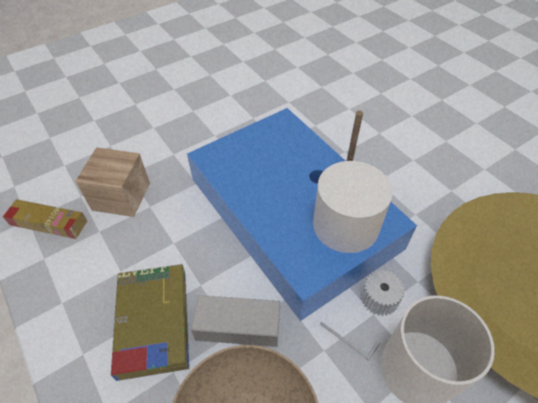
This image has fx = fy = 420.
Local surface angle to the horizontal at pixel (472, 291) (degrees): 23
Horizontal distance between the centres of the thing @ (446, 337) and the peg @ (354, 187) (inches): 4
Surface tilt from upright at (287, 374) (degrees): 25
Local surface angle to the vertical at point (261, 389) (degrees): 48
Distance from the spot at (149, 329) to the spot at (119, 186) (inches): 5
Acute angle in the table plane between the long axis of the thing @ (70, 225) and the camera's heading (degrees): 76
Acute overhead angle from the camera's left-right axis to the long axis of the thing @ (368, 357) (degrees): 39
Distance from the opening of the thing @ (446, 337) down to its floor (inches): 2
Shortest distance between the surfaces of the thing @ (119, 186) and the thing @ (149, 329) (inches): 3
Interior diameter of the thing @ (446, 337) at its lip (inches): 2
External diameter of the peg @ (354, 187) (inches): 2
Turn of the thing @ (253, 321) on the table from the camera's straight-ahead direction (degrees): 85
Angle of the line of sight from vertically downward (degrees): 38
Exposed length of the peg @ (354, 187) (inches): 2
